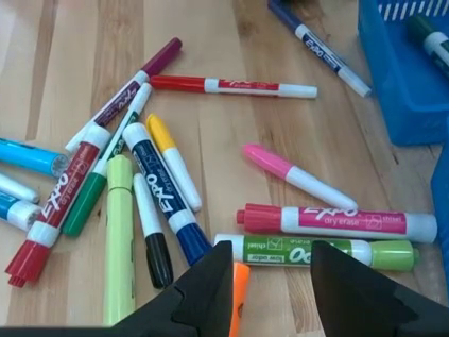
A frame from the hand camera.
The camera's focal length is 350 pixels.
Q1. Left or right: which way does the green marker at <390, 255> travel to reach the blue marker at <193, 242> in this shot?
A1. Left.

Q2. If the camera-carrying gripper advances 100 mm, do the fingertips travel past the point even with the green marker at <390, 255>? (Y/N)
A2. Y.

